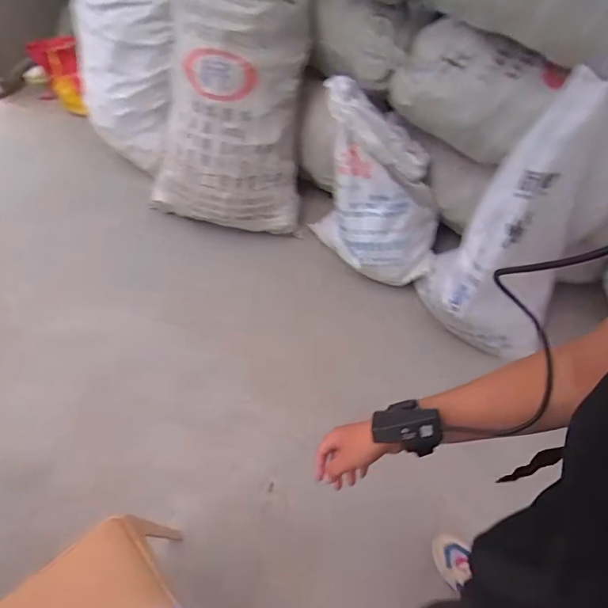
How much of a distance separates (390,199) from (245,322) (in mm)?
627

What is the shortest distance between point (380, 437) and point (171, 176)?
1.371m

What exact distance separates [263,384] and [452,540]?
68.8cm

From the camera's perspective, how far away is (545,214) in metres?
1.113

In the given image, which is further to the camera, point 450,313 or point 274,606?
point 450,313

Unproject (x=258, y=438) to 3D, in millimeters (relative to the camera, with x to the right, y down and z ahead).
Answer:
(-136, 404, 1379)

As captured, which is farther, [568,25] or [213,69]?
[213,69]

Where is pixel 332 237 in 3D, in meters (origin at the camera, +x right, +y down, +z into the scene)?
(0.098, -0.230, 1.599)

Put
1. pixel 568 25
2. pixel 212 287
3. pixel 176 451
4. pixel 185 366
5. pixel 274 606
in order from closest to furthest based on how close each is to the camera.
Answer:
pixel 568 25 → pixel 274 606 → pixel 176 451 → pixel 185 366 → pixel 212 287

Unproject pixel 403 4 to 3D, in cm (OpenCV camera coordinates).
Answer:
(29.1, -87.9, 135.0)

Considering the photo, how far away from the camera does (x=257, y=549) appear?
1244 millimetres

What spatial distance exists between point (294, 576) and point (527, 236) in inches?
42.43

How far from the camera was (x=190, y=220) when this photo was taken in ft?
5.682

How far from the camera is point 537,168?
3.337 feet

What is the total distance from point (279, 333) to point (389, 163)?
650 millimetres

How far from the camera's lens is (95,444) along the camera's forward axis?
50.01 inches

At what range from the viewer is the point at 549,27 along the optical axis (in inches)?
39.65

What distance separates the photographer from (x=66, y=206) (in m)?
1.667

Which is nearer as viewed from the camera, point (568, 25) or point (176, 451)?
point (568, 25)

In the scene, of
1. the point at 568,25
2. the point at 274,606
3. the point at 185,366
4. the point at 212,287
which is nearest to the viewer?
the point at 568,25

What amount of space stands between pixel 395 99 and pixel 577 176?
0.548 m

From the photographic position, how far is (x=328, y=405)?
1.455m

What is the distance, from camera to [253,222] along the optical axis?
1.651 m
